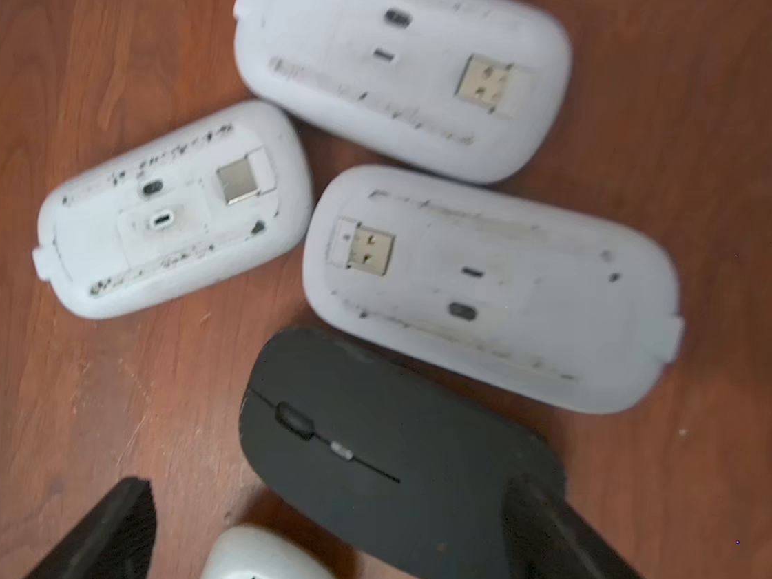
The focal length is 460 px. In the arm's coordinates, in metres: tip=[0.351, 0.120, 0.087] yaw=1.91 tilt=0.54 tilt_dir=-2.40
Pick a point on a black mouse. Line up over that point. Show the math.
Black mouse: pixel (381, 462)
Where the gripper would land: (379, 403)
Gap right in the image ~ 0.001 m
Gap up in the image ~ -0.019 m
Image right, in the arm's axes = (cos(yaw), sin(yaw)) = (cos(1.91), sin(1.91)) = (-0.333, 0.943)
Image up, in the arm's axes = (-sin(yaw), cos(yaw)) = (-0.943, -0.333)
Move = gap right * image right + gap up * image up = 0.001 * (-0.333, 0.943) + (-0.019) * (-0.943, -0.333) = (0.018, 0.007) m
Target = tip + move = (0.351, 0.120) + (0.018, 0.007) = (0.369, 0.127) m
Length of the move = sqrt(0.018**2 + 0.007**2) = 0.019 m
Lined up to begin with (within 0.02 m)? 0.019 < 0.02, so yes
